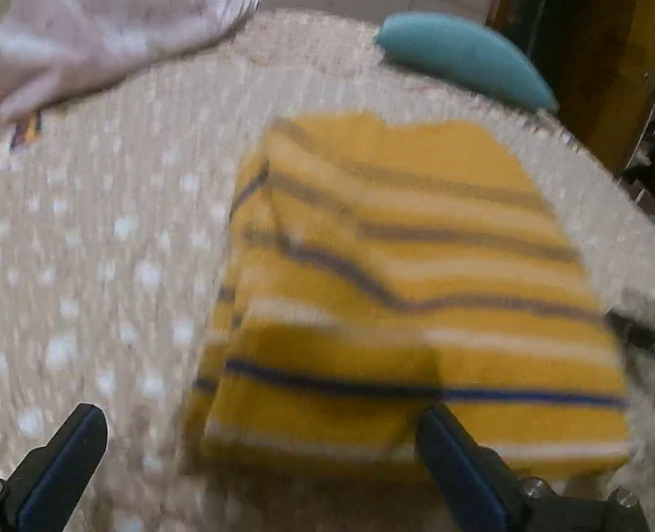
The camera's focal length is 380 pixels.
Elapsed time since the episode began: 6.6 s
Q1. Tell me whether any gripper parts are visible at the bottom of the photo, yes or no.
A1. Yes, dark gripper fingers are visible.

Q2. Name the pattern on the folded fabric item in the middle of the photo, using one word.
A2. Striped

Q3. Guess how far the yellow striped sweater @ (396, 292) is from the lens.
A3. 0.145 m.

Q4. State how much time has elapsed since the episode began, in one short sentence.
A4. 6.6 s have elapsed since the episode began.

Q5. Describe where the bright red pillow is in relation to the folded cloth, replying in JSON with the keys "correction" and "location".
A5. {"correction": "the pillow-like object is teal, not red", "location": "behind the folded cloth, toward the upper right"}

